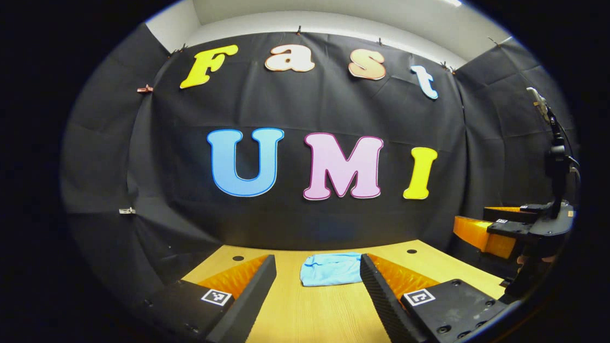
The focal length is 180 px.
Can you tell if point (417, 112) is more than 30 centimeters away from the camera? (yes/no)
Yes
Please identify which of point (306, 290) and point (200, 90) is nearest the camera.
Point (306, 290)
Judging from the image, how far is point (200, 90) from point (362, 238)? (Unit: centimeters)
117.6 centimeters
So how far away from us is point (400, 59) in this picture? (Unit: centimeters)
74.6 centimeters
How far back from the lens is point (282, 106)? (Unit: centimeters)
72.0 centimeters
Estimate the distance from the camera to point (312, 124). (Unit: centimeters)
72.5 centimeters
Give me the depth of point (362, 238). (Unit: centimeters)
78.2 centimeters
distance point (417, 112) and point (312, 124)
(Unit: centimeters)
56.4 centimeters
